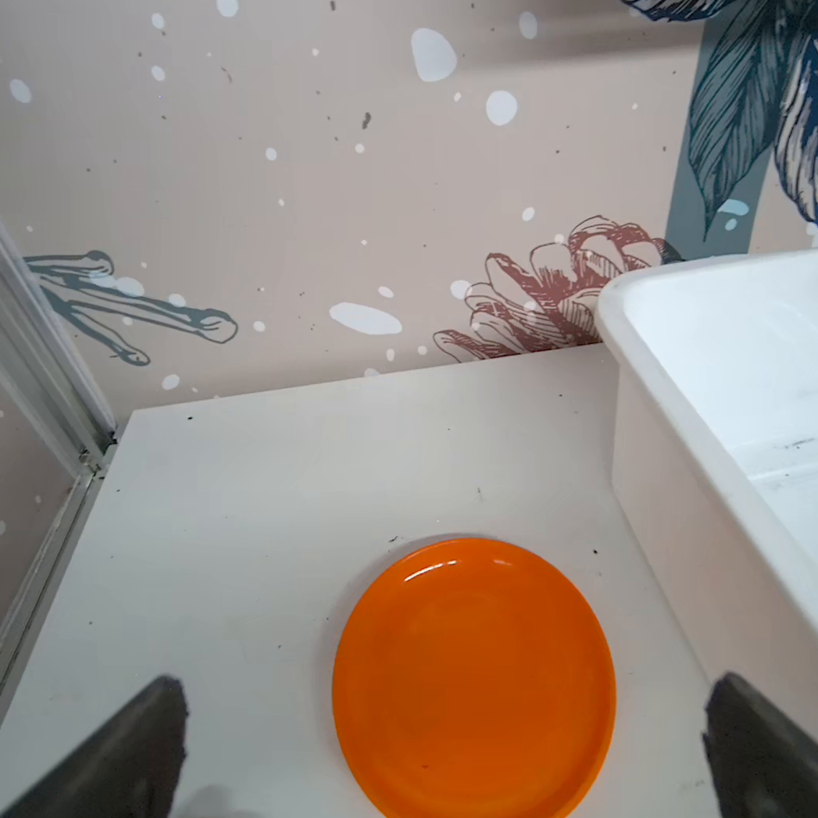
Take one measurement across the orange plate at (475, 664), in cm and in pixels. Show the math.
Physical span ≈ 14.9 cm
Opposite edges: (333, 694), (615, 694)
Span in the image = 615 − 333 = 282 px
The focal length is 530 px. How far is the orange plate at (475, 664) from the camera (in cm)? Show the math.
Depth = focal length × physical span ÷ span in the image = 530 × 14.9 ÷ 282 = 28.0 cm
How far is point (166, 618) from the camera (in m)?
0.338
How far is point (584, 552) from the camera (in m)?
0.351
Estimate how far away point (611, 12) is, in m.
0.371
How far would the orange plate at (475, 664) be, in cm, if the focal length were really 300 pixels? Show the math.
Depth = focal length × physical span ÷ span in the image = 300 × 14.9 ÷ 282 = 15.9 cm
